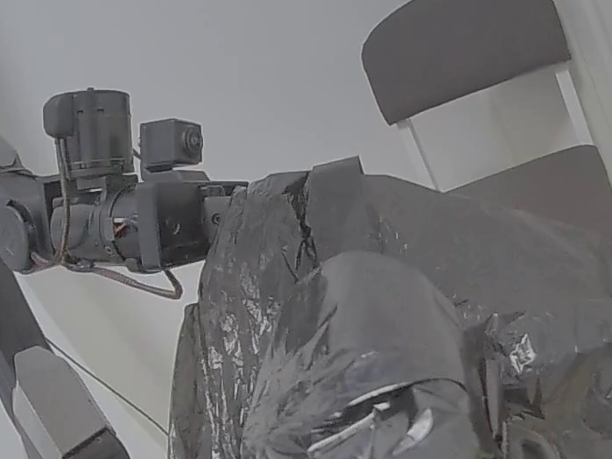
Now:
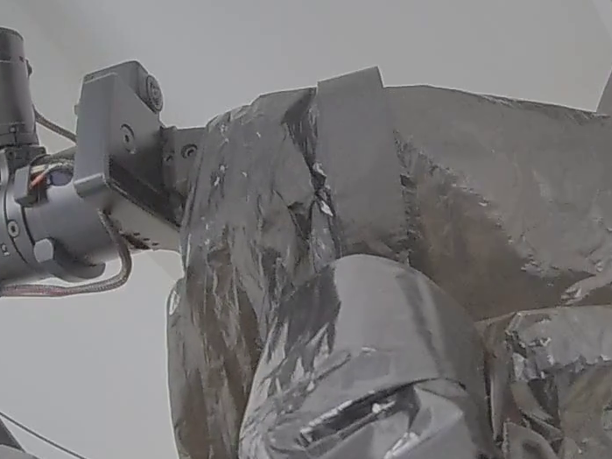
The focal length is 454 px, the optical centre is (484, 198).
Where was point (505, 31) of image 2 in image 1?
hidden
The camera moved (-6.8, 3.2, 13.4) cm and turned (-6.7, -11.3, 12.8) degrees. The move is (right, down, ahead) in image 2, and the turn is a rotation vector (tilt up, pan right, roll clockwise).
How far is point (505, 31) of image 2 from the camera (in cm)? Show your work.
Same point in image 1: hidden, so can't triangulate
Depth ~ 88.8 cm
